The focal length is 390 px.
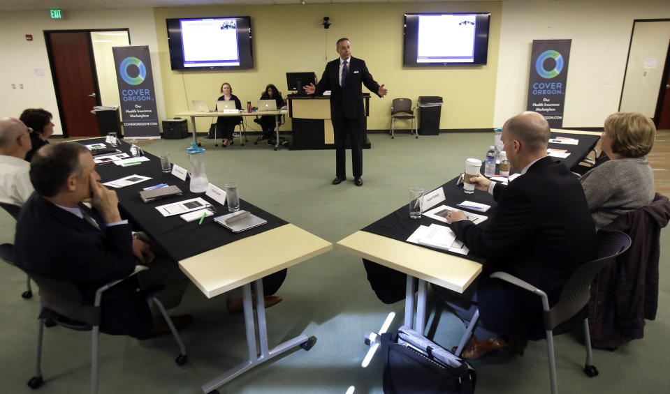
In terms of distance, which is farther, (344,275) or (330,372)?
(344,275)

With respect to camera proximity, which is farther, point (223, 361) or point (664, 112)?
point (664, 112)

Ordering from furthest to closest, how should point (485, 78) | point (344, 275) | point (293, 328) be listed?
point (485, 78), point (344, 275), point (293, 328)

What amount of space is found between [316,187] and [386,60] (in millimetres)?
4506

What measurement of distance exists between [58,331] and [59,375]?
16.6 inches

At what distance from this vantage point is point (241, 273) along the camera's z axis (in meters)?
1.46

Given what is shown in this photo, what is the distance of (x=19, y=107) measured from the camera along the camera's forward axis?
26.7 feet

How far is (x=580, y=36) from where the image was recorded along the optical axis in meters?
7.77

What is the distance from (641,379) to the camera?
1.80m

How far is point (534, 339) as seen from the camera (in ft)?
5.20

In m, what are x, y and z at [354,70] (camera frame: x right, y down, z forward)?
(0.22, -1.44, 4.45)

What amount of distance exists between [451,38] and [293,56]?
322cm

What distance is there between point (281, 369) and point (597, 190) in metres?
1.76

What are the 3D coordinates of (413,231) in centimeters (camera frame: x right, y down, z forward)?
(36, 16, 180)

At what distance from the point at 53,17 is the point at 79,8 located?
1.86 feet

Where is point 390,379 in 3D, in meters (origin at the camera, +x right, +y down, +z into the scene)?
(0.23, 0.76, 1.62)

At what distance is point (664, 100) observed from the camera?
26.5 feet

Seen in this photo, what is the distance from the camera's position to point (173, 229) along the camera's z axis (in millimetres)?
1842

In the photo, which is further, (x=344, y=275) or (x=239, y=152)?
(x=239, y=152)

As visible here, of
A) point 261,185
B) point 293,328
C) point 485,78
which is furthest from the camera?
point 485,78

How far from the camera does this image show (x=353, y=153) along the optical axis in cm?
463

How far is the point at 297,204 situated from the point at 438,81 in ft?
17.7

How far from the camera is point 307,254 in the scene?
1614 millimetres
